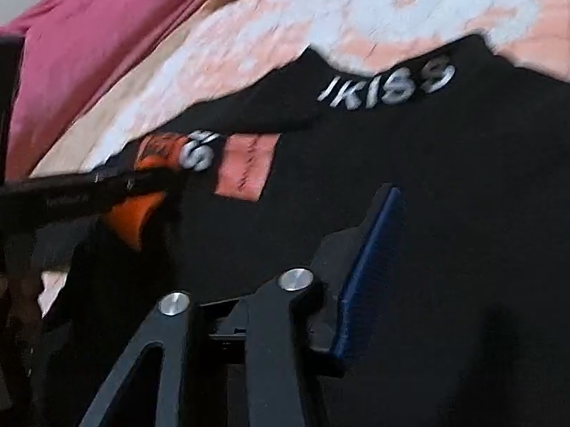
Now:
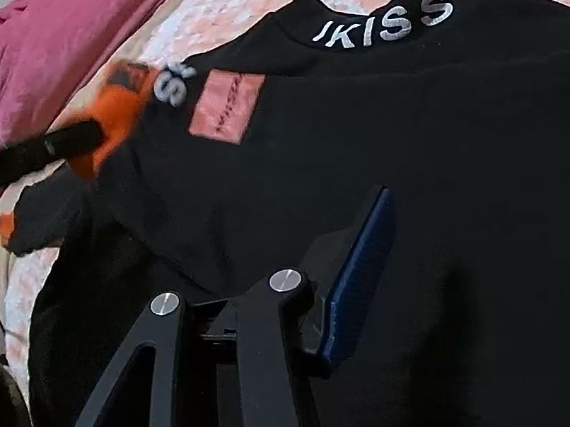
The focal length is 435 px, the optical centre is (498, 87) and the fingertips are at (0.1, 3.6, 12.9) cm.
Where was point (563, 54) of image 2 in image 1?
[553, 119]
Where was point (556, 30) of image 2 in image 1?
[546, 97]
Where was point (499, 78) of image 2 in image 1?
[494, 144]
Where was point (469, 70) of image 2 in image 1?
[467, 135]
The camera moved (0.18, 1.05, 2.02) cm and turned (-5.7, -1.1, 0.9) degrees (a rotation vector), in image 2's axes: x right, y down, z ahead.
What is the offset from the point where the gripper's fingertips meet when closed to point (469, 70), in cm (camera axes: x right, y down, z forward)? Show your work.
Same point in image 1: (467, 135)
Lens distortion: small
Corrected for the turn = (467, 135) rotated by (5.7, 1.1, -0.9) degrees = (476, 92)
Shift in y = 92 - 70 = 22 px
Pixels from centre = 92 - 87 = 5 px
Depth = (focal length * move down - pixels from centre * move ahead) / shift = (435 * 1.05 - 5 * 2.02) / 22 = (456.75 - 10.1) / 22 = 446.65 / 22 = 20.3 cm
Right of the camera = (x - centre x) * depth / focal length = (469 - 498) * 20.3 / 435 = -1.4 cm
Down from the camera = (y - centre y) * depth / focal length = (70 - 87) * 20.3 / 435 = -0.8 cm
From the fingertips = (right, down, depth) - fingertips = (-1.4, -0.8, 20.3) - (0.1, 3.6, 12.9) = (-1.5, -4.4, 7.4) cm
Between the fingers? no
